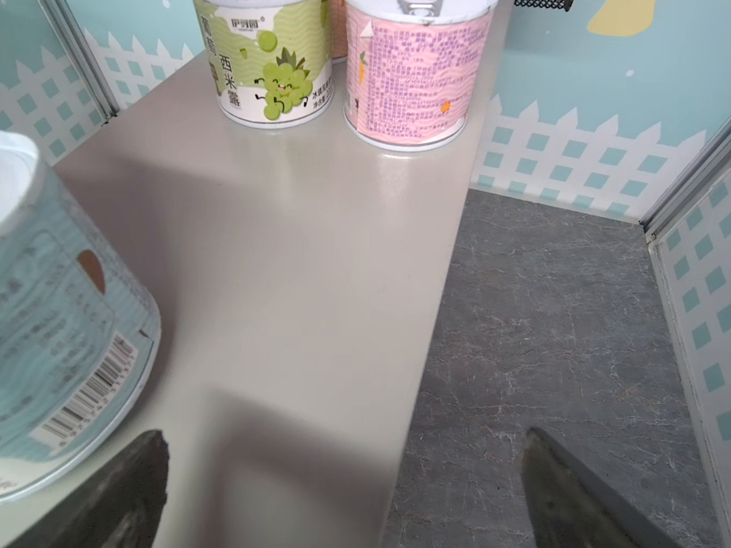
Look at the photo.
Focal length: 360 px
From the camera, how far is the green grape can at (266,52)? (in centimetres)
17.3 cm

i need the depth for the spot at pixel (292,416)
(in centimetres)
12.0 cm

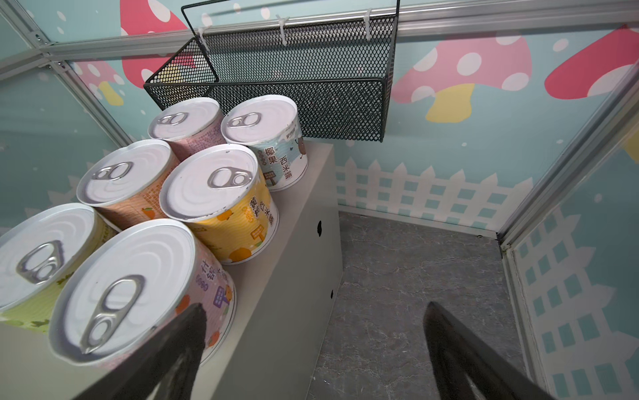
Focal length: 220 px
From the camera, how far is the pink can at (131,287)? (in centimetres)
12.1 cm

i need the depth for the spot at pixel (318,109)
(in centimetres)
28.1 cm

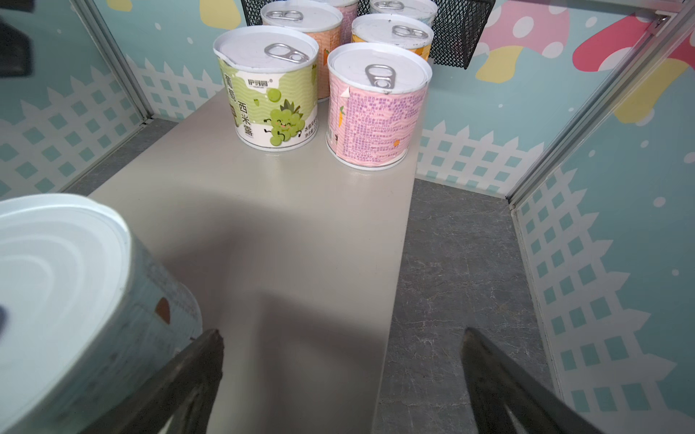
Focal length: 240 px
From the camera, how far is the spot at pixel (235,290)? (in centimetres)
13.4 cm

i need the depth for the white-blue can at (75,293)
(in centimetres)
6.8 cm

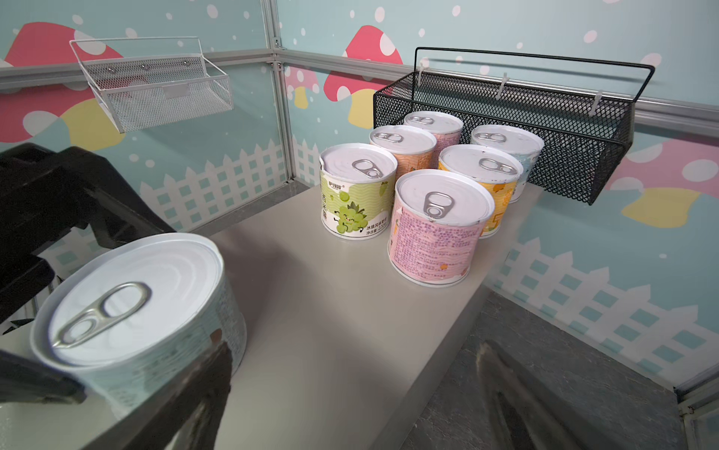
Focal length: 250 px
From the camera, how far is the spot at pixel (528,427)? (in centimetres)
7.0 cm

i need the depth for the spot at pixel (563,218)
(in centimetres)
50.9 cm

